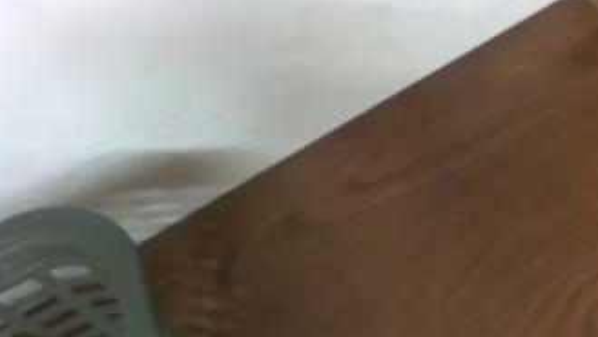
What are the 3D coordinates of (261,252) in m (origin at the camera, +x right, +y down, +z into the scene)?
(-0.038, 0.091, 0.649)

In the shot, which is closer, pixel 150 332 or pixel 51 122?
pixel 150 332

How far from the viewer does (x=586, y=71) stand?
663mm

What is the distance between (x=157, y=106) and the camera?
57.4cm

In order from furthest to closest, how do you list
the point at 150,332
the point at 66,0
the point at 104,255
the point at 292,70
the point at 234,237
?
the point at 234,237 → the point at 292,70 → the point at 66,0 → the point at 104,255 → the point at 150,332

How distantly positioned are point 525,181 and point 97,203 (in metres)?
0.445

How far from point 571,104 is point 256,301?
0.414 meters

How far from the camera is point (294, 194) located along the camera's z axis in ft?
2.225

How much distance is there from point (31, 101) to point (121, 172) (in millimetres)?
121

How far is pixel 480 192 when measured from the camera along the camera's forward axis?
2.027ft

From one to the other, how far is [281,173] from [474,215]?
0.746 feet

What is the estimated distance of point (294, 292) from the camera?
24.22 inches

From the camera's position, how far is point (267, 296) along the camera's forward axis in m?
0.621

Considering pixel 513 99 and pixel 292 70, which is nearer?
pixel 292 70

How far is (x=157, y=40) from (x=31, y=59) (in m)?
0.095

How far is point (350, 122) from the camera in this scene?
0.711 meters

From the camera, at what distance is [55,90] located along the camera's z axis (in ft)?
1.699

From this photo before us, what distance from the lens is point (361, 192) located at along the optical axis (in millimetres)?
656

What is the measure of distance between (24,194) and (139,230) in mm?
136

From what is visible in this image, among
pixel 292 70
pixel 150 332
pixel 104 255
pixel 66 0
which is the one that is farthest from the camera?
pixel 292 70

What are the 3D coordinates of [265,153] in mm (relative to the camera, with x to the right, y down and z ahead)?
(-36, -16, 689)

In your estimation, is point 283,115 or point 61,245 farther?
point 283,115

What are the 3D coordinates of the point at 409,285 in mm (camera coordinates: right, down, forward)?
(112, 118, 585)
